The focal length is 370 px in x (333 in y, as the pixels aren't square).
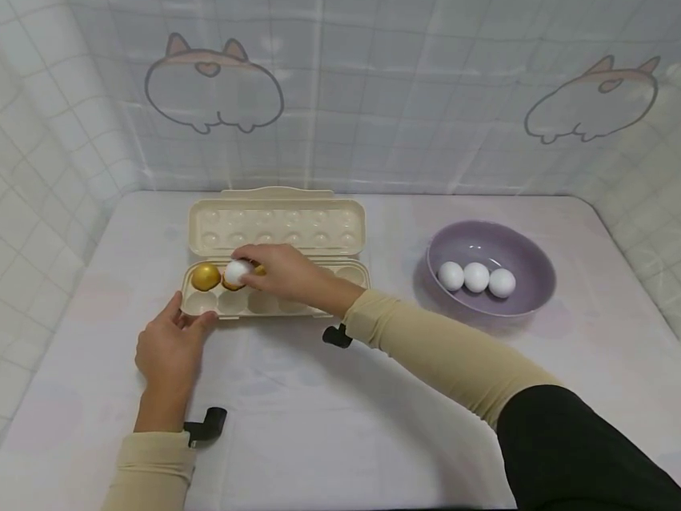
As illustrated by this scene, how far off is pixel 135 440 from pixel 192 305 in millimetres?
217

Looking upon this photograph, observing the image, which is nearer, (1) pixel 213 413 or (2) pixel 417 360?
(2) pixel 417 360

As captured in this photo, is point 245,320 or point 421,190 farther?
point 421,190

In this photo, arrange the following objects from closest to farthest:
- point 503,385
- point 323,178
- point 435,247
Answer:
point 503,385 < point 435,247 < point 323,178

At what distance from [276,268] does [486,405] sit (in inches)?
11.20

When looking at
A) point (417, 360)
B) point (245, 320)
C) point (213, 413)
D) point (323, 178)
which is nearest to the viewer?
point (417, 360)

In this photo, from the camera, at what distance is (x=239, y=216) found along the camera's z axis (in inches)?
25.42

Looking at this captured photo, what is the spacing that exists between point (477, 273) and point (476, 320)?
89 mm

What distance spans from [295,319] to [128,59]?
1.608 ft

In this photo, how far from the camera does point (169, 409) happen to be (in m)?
0.434

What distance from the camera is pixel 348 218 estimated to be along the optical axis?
2.160ft

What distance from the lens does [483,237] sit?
0.644 m

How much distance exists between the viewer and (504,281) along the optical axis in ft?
2.068

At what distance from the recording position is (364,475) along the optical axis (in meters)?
0.491

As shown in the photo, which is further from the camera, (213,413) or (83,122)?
(83,122)

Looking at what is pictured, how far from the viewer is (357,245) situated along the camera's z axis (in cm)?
65.8

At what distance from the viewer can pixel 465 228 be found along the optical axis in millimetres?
648

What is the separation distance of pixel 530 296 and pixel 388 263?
243mm

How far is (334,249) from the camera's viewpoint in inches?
25.85

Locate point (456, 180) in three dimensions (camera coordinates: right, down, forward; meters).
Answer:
(0.240, -0.173, 0.775)

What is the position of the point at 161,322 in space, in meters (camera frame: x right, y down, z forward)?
(-0.242, 0.099, 0.494)

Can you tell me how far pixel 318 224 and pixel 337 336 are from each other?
0.240 metres

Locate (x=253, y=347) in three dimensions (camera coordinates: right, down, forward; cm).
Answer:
(-13.4, 15.7, 57.1)
